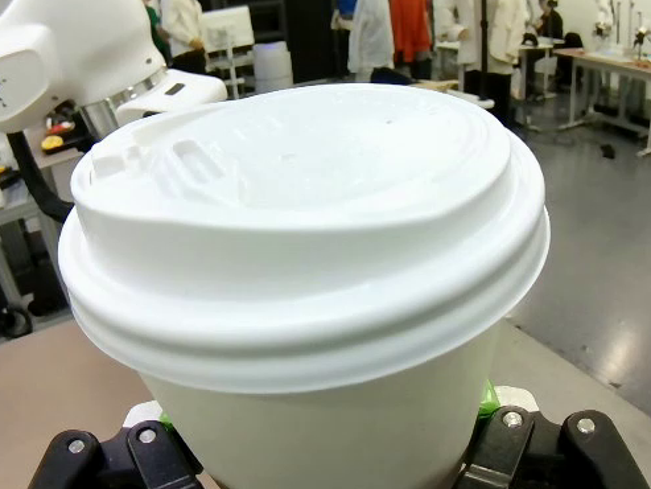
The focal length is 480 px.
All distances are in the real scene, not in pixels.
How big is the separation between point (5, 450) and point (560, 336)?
2.017 m

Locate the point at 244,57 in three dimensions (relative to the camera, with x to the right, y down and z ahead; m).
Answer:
(-0.891, -2.065, 5.008)

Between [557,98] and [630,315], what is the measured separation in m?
4.503

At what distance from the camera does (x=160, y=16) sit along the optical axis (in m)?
3.915

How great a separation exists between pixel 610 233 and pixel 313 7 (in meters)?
5.422

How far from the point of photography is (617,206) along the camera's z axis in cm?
289.4

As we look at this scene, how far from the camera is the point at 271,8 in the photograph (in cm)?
613.2

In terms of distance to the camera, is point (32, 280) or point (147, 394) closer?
point (147, 394)

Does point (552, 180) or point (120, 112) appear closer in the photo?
point (120, 112)

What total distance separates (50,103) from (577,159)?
4.161 m

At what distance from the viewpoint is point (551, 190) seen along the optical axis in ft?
10.419

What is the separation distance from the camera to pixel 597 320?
194.8 centimetres

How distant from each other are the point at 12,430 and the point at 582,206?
326.7 cm

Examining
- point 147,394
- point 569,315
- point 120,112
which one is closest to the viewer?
point 120,112

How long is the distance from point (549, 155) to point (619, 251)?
63.52 inches

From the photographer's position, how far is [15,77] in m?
0.290

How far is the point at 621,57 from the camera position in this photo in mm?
3787

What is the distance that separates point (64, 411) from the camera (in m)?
0.593

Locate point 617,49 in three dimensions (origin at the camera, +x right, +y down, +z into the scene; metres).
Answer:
(2.851, -1.874, 3.810)

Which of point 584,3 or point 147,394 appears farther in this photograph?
point 584,3

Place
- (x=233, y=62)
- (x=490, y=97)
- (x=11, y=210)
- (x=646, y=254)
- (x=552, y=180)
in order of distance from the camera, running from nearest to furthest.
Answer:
(x=11, y=210) < (x=646, y=254) < (x=490, y=97) < (x=552, y=180) < (x=233, y=62)

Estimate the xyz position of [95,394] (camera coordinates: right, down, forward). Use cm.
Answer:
(-33.3, 22.0, 62.3)

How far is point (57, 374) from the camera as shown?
659 mm
